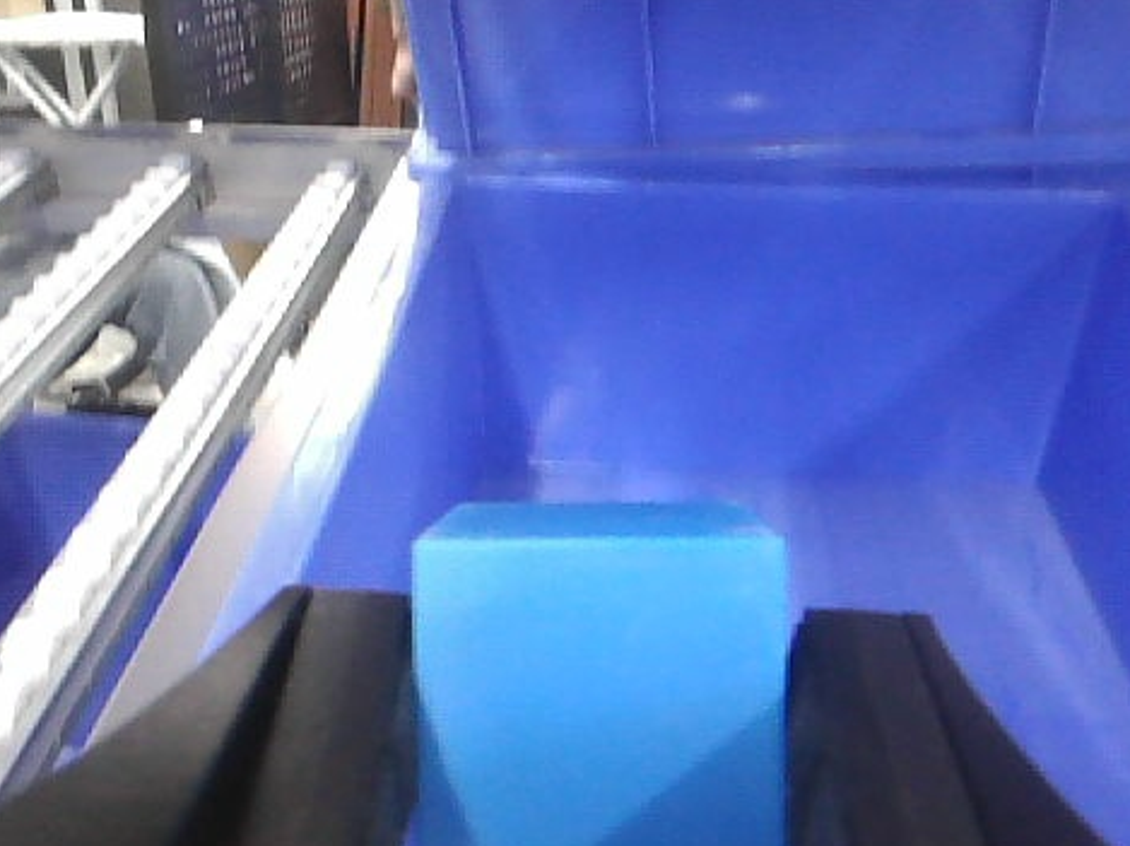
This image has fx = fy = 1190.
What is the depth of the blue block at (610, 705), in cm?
10.9
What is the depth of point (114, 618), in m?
0.603
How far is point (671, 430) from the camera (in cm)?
64.5
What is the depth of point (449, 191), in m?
0.589
